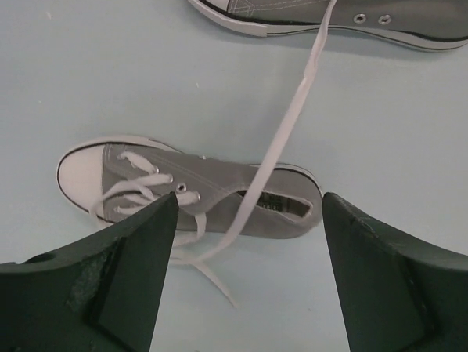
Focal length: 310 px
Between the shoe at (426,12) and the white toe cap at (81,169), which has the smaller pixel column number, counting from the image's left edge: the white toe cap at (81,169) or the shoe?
the white toe cap
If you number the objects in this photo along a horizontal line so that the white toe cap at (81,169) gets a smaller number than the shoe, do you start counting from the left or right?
left
